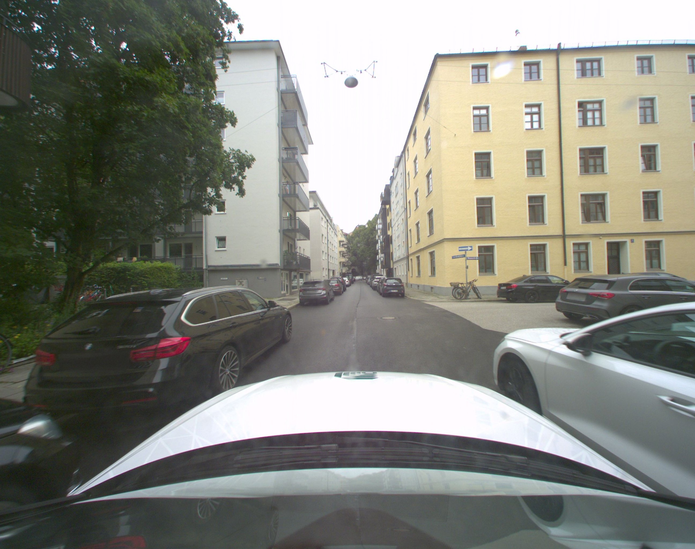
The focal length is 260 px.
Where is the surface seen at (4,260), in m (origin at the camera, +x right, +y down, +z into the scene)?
(-7.08, -0.26, 5.29)

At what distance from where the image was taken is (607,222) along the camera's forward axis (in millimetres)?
17594

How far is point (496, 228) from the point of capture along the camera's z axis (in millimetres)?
17762

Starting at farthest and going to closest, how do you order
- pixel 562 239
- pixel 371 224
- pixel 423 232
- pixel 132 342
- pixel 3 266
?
1. pixel 371 224
2. pixel 423 232
3. pixel 562 239
4. pixel 3 266
5. pixel 132 342

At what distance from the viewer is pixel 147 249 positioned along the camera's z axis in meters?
24.9

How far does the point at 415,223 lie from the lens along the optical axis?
26647 millimetres

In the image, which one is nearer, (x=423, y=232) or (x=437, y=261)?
(x=437, y=261)

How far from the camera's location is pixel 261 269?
63.8 feet

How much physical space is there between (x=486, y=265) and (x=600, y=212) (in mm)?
8880

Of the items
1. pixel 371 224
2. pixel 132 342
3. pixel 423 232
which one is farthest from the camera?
pixel 371 224

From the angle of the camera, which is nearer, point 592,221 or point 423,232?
point 592,221

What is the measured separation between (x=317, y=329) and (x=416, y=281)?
20.6 meters

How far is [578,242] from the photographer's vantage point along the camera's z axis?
17.6 meters

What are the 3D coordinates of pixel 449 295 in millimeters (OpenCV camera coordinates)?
(6646, 1516, 17780)

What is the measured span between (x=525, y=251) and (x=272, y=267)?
17.8 m

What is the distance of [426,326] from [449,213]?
12585 millimetres

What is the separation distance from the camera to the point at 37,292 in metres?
5.73

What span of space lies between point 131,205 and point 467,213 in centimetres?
1777

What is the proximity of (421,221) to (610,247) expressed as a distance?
13.4 m

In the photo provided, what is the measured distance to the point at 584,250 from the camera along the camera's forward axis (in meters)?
17.8

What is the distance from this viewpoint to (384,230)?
51.4m

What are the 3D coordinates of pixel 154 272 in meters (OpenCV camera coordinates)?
(-11.74, -0.04, 15.45)
